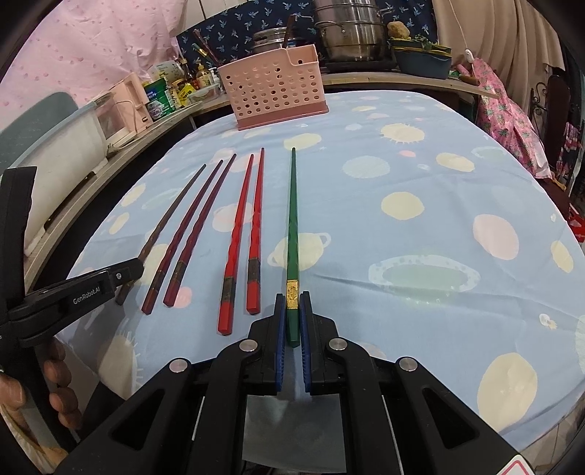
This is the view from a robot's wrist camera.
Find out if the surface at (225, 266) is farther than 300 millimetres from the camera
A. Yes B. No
B
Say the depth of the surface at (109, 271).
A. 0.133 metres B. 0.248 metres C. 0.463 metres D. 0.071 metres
A
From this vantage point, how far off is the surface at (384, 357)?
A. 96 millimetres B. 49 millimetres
A
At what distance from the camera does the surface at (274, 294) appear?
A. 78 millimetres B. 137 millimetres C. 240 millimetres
B
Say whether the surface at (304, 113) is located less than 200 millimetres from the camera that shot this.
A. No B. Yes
A
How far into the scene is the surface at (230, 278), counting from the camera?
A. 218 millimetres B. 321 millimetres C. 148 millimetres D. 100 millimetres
C
